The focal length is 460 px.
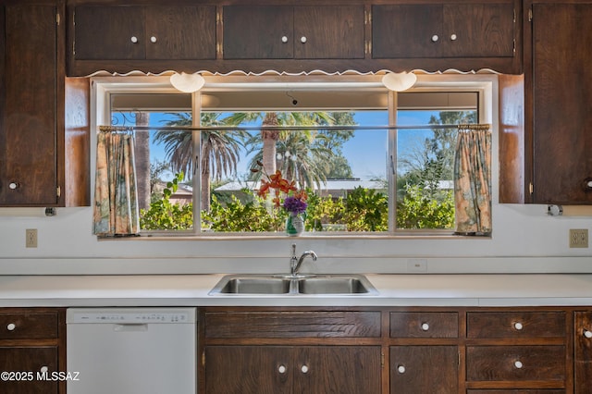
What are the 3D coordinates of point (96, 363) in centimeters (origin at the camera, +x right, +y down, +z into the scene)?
(-88, 74, 204)

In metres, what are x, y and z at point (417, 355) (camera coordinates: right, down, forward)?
(0.54, 0.71, 2.06)

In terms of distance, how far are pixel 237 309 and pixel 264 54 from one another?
1.28m

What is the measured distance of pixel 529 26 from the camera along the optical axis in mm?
2336

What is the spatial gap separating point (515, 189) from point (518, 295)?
2.16ft

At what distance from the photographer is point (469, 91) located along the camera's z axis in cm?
284

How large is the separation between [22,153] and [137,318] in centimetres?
108

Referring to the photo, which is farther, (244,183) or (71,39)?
(244,183)

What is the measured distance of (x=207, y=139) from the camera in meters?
2.86

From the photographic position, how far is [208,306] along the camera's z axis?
6.79ft

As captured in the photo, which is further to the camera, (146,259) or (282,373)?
(146,259)

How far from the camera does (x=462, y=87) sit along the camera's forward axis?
283 cm

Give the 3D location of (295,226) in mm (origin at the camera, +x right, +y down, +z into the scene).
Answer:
(-3, 171, 2701)

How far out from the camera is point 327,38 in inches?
92.7

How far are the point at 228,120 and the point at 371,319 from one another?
1503 mm

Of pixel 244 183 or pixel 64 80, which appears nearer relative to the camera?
pixel 64 80

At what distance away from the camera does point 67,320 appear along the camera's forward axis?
6.71 feet

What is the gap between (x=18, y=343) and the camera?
205 cm

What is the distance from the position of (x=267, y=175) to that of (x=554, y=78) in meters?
1.64

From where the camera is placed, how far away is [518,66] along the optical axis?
2350 mm

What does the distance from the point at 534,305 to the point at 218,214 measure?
5.83ft
